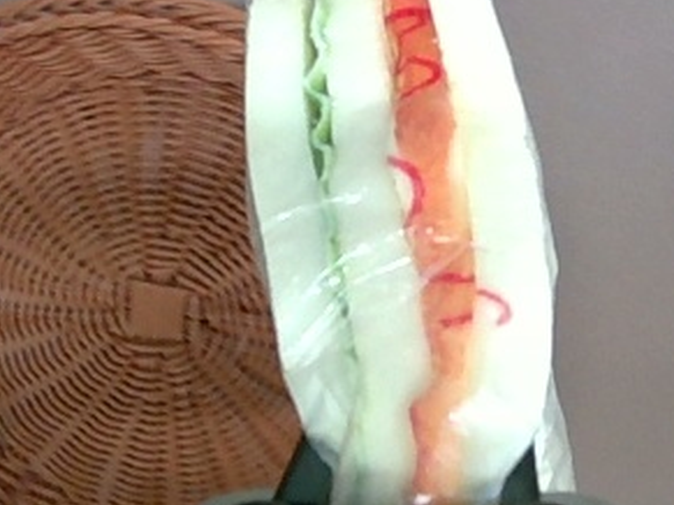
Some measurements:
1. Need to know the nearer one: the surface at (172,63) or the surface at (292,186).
the surface at (292,186)
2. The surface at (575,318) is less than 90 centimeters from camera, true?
yes
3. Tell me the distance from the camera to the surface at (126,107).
about 41.9 centimeters
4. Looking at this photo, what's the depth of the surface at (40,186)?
about 43.4 centimeters
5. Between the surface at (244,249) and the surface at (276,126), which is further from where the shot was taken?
the surface at (244,249)
